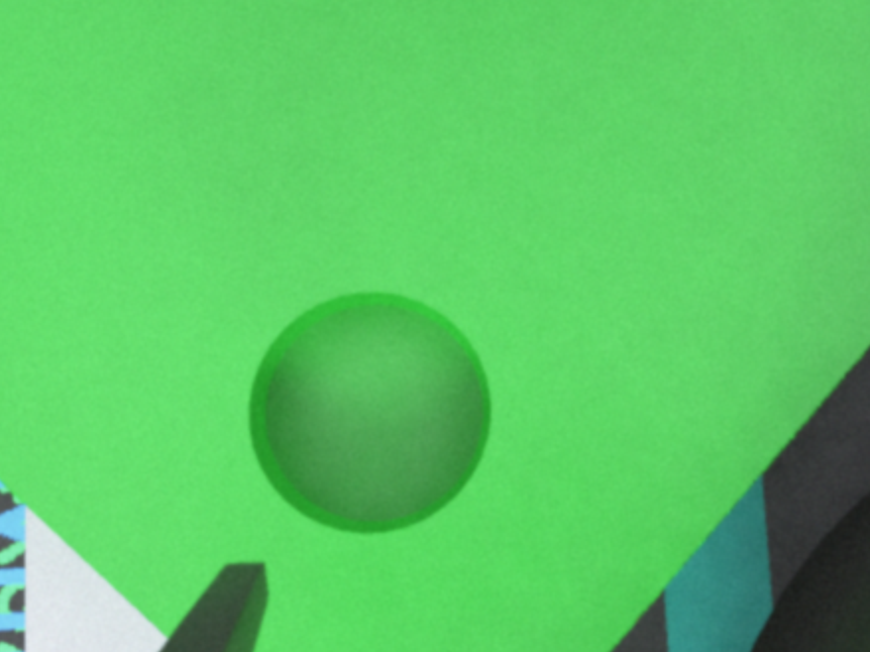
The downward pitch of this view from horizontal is 85 degrees.
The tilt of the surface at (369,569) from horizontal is 0 degrees.
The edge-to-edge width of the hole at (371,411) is 48 millimetres.
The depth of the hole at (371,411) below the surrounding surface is 25 millimetres.
